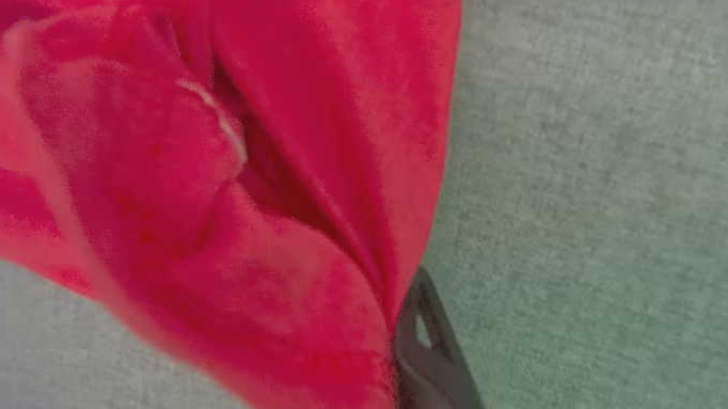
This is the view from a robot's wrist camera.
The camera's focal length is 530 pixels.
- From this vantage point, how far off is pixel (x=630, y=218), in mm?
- 93 mm.
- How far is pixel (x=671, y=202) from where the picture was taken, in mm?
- 91 mm.
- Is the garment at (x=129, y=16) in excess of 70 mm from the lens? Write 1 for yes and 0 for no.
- 1
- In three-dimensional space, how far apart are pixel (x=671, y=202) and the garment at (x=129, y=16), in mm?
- 101 mm.
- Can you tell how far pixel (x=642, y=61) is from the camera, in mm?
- 88 mm.
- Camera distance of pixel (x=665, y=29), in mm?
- 86 mm.
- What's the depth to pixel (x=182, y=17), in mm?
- 93 mm.
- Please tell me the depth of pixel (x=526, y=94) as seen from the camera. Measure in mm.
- 93 mm.
